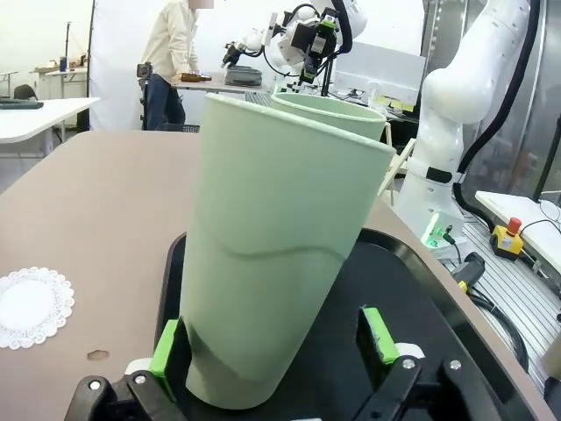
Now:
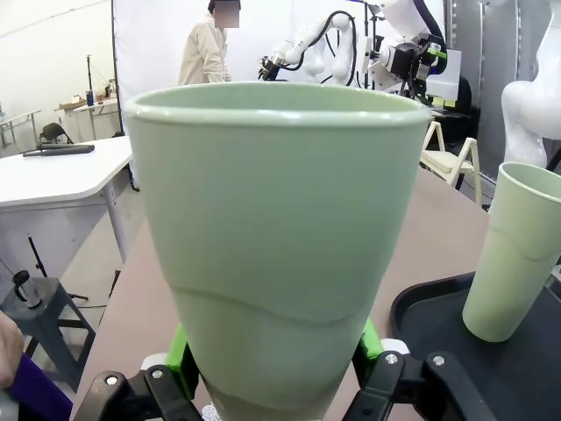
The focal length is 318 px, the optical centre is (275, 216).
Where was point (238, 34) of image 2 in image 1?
[210, 16]
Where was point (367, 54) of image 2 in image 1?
[274, 29]
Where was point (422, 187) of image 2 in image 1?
hidden
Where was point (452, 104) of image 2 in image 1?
[410, 109]
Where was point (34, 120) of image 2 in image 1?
[10, 81]
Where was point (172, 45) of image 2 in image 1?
[147, 20]
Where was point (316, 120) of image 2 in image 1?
moved
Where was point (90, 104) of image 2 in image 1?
[62, 70]
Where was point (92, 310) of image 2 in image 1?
hidden
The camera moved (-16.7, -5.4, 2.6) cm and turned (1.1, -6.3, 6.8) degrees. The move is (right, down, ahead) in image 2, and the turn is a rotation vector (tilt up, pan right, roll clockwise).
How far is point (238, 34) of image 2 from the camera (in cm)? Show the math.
Match in image 1: (210, 16)
Lens distortion: too large to triangulate
Depth by eye ≈ 257.3 cm
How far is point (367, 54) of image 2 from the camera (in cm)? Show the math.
Match in image 1: (274, 29)
Lens distortion: too large to triangulate
Depth by eye ≈ 56.3 cm
